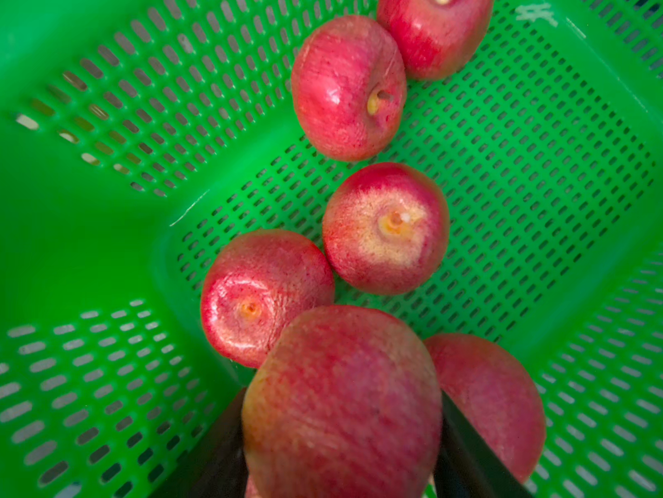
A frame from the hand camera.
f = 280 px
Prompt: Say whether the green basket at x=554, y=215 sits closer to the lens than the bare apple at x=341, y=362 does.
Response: No.

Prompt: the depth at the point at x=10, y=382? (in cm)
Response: About 9.8 cm from the camera.

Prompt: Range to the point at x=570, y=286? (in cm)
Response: The point at x=570, y=286 sits about 16.6 cm away.

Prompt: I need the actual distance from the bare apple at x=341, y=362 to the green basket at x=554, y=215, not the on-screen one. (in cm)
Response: Estimated: 17.7 cm.

